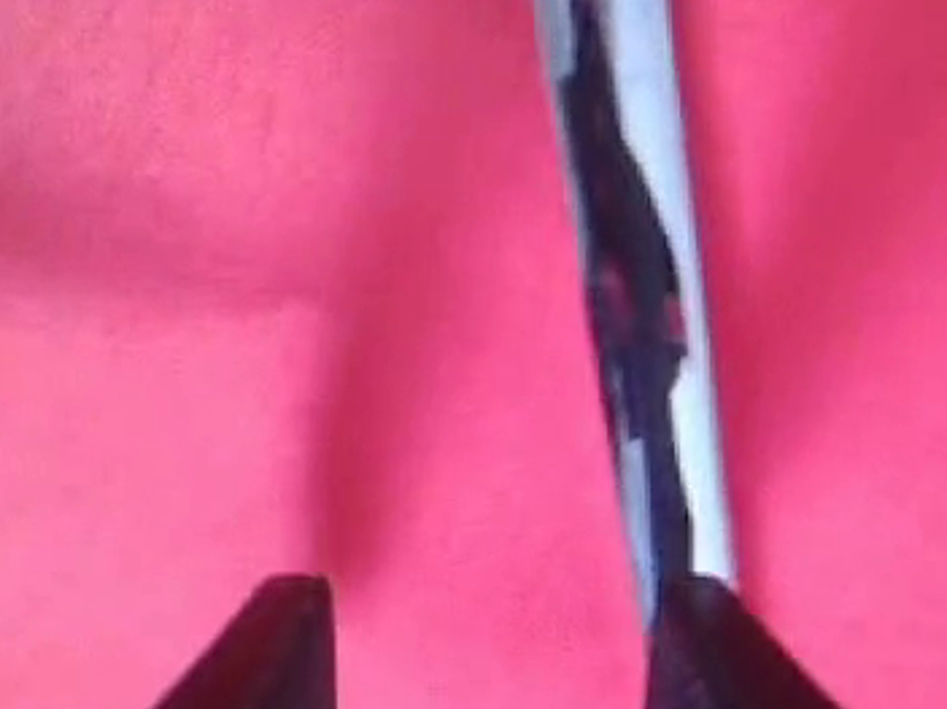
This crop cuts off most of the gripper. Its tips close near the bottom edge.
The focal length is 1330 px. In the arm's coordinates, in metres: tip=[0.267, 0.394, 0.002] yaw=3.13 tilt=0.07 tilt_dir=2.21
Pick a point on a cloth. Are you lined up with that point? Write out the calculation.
Cloth: pixel (103, 249)
Spot straight below the gripper: (496, 600)
Gap right in the picture ≈ -0.034 m
Gap up in the picture ≈ 0.036 m
Picture right, in the arm's axes = (cos(yaw), sin(yaw)) = (cos(3.13), sin(3.13)) = (-1.000, 0.012)
Picture up, in the arm's axes = (-sin(yaw), cos(yaw)) = (-0.012, -1.000)
Move = gap right × picture right + gap up × picture up = -0.034 × (-1.000, 0.012) + 0.036 × (-0.012, -1.000) = (0.034, -0.036) m
Target = tip + move = (0.267, 0.394) + (0.034, -0.036) = (0.301, 0.358) m
Length of the move = √(0.034² + (-0.036)²) = 0.050 m
Lined up (within 0.02 m)? 0.050 ≥ 0.02, so no
